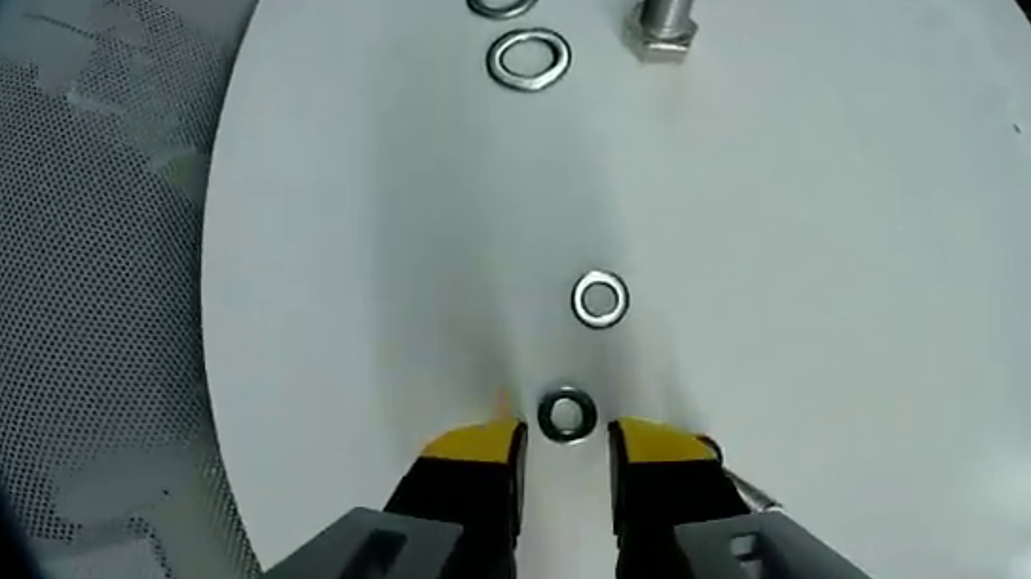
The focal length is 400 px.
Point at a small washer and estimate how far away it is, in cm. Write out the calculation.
Pixel: (597, 278)
Edges: (580, 279), (620, 319)
Size in pixels = √((620 − 580)² + (319 − 279)²) = 57 px
Real size ≈ 1.9 cm
Distance from the camera = focal length × real size ÷ size in pixels = 400 × 1.9 ÷ 57 = 13.3 cm
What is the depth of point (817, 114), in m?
0.15
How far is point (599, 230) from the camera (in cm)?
14.0
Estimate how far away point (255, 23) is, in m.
0.18
